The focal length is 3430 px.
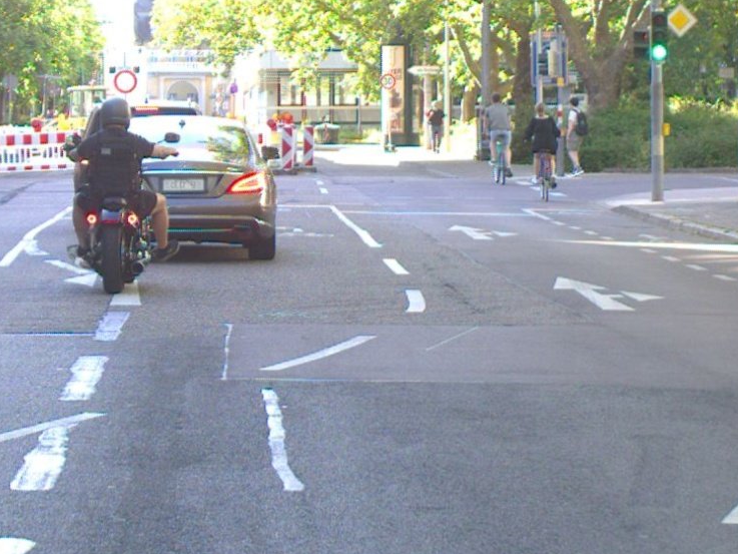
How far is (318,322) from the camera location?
24.2 metres

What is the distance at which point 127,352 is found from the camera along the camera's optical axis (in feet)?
69.9

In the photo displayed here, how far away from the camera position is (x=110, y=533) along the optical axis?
12.5 m

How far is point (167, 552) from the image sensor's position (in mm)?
11945

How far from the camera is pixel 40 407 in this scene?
57.3ft

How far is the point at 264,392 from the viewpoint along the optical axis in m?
18.5

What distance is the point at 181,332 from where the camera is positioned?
23.1 meters

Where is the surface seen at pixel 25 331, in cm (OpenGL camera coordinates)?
(-234, -37, -2334)

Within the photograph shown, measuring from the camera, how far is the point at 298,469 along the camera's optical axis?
14.6 meters

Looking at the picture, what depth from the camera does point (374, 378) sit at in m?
19.3
